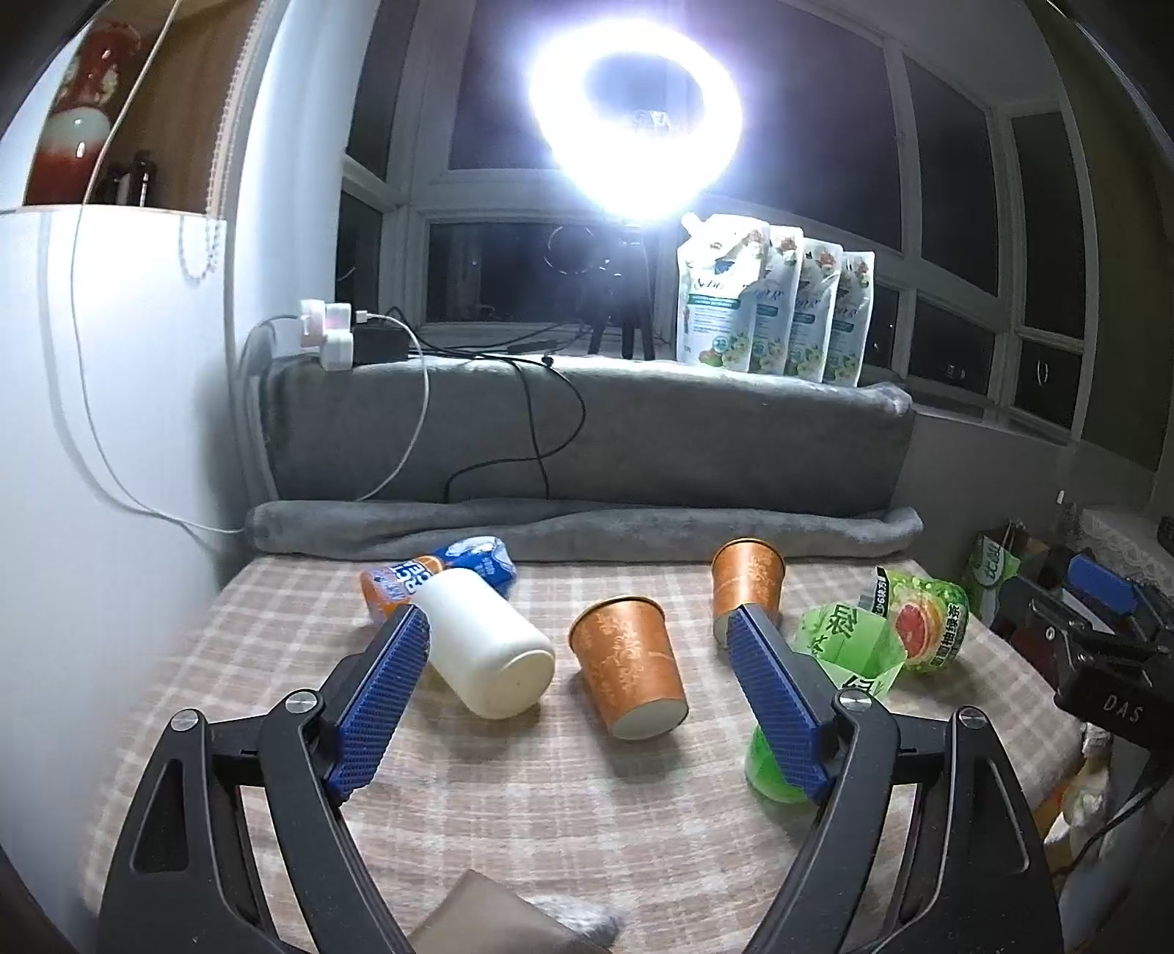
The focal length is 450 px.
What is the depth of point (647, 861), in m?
0.182
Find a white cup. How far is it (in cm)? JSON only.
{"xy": [486, 650], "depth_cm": 25.6}
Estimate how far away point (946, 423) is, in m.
0.507
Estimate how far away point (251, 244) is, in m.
0.394
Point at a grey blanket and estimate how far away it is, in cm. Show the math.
Pixel: (540, 531)
Edges: (584, 560), (585, 502)
Apparent size = √((585 − 584)² + (560 − 502)²) = 58 px
Actual size ≈ 6.4 cm
Distance = focal length × actual size / apparent size = 450 × 6.4 / 58 = 49.7 cm
